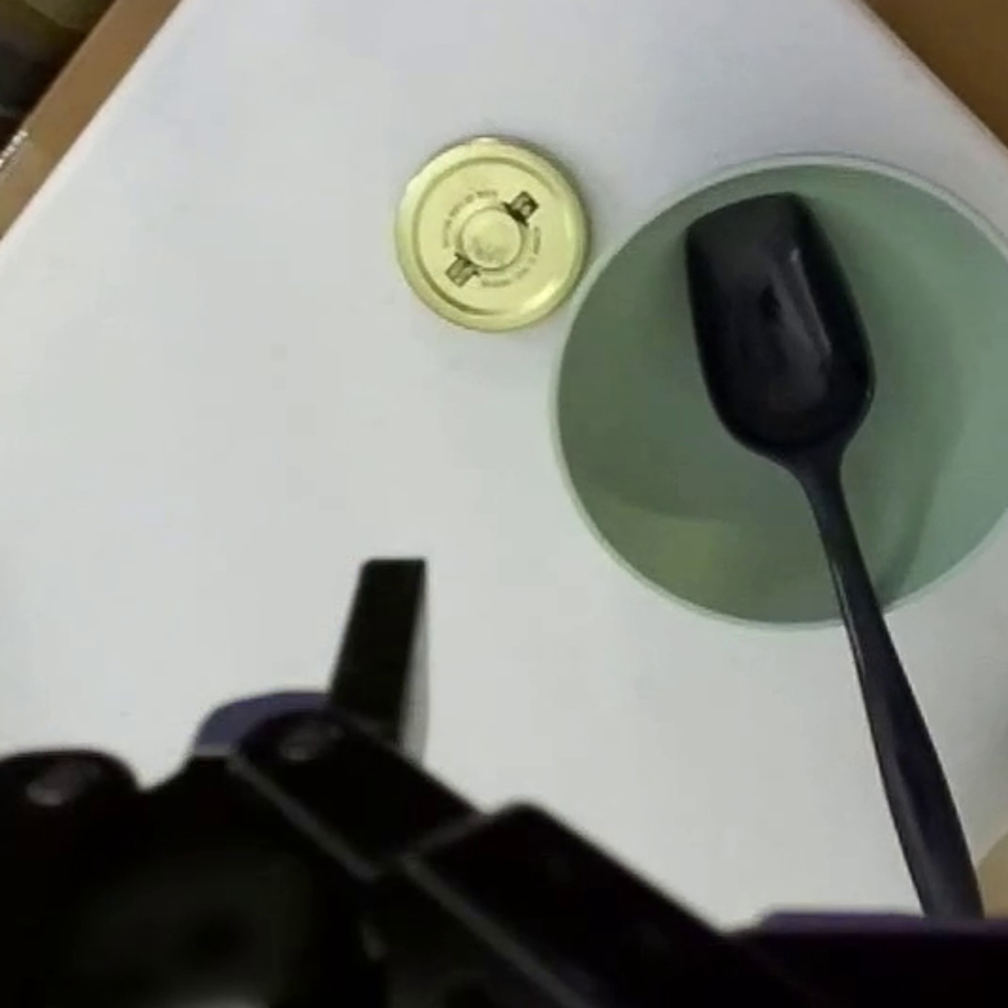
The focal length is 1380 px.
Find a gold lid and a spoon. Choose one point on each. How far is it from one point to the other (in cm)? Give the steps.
Gold lid: at (494, 236), depth ≈ 47.7 cm
Spoon: at (779, 334), depth ≈ 44.2 cm
Difference in the image plane ≈ 10.0 cm
Depth difference = 47.7 - 44.2 = 3.5 cm
Total distance = √(difference in the image plane² + depth difference²) = √(10.0² + 3.5²) = 10.6 cm
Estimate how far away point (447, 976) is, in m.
0.09
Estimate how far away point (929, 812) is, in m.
0.41
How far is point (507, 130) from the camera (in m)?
0.47
